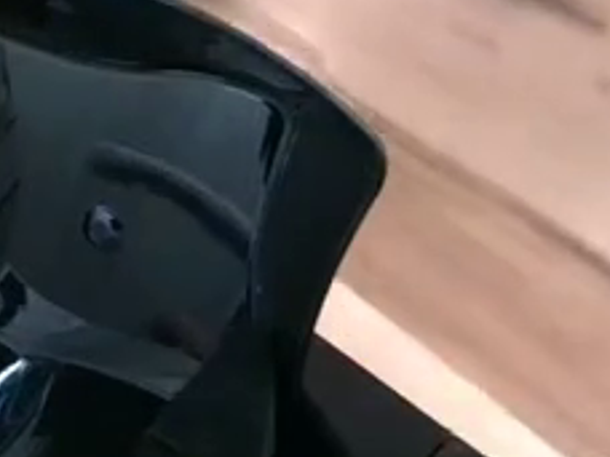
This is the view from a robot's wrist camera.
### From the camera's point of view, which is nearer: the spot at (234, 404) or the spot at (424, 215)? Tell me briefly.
The spot at (234, 404) is closest.

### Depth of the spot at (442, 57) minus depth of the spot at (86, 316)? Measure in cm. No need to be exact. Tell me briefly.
7 centimeters behind.

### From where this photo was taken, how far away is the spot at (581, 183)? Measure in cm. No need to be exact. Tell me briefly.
It's 19 centimeters away.

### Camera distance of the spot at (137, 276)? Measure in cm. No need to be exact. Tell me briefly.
Maybe 13 centimeters.

